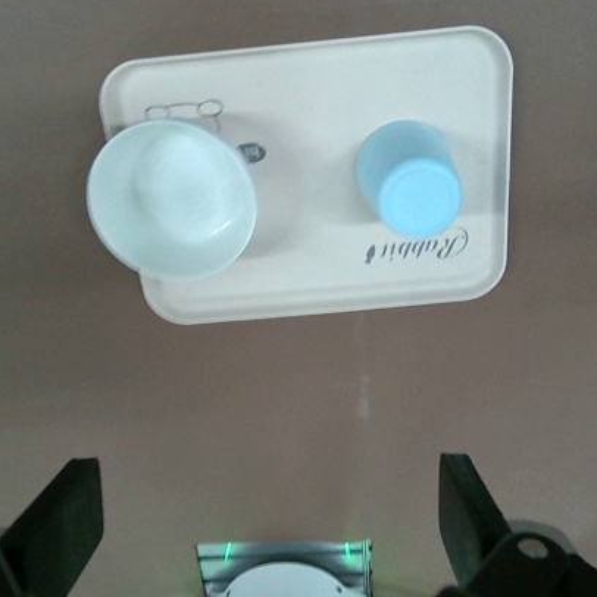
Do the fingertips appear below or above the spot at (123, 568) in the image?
above
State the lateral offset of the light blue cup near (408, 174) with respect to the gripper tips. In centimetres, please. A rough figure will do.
7 cm to the right
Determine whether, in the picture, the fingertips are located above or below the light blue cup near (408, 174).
below
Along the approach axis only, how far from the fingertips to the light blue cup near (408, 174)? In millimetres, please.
212 mm
